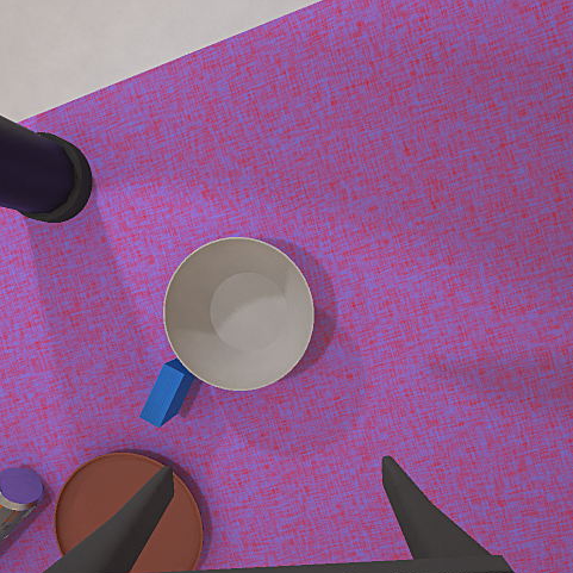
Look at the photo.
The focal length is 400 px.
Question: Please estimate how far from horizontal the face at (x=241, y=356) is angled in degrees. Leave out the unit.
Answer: 48

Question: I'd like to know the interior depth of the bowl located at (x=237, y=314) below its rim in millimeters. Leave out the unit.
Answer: 42

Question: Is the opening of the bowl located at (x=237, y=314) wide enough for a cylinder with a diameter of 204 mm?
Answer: nope

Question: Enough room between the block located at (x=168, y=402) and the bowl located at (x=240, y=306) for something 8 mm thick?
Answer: yep

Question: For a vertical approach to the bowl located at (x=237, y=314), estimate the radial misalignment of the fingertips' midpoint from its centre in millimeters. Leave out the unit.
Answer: 86

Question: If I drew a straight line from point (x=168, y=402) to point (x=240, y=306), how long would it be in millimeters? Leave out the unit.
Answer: 116

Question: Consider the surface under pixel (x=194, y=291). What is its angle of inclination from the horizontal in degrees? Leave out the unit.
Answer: 52

